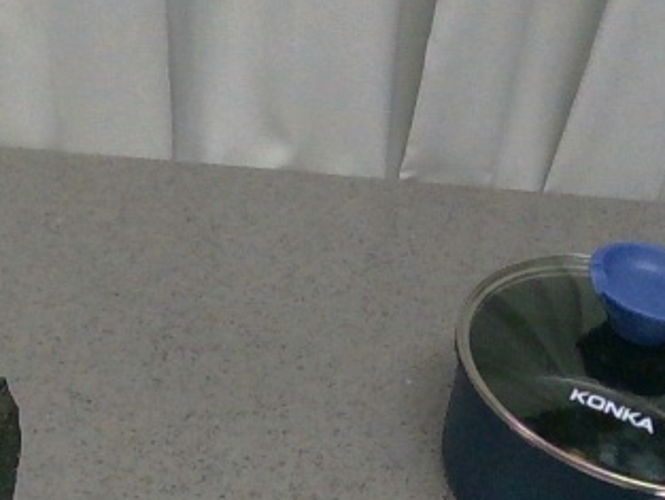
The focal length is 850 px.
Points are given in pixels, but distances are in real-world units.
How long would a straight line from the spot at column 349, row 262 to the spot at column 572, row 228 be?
7.7 inches
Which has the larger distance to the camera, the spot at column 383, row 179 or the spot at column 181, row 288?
the spot at column 383, row 179
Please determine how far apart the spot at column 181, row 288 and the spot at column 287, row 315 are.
3.0 inches
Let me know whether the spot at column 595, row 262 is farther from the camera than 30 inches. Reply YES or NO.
NO
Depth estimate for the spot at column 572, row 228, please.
27.4 inches
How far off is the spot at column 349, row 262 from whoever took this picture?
24.5 inches
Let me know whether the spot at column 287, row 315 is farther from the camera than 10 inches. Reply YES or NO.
YES
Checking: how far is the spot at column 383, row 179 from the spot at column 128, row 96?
8.9 inches
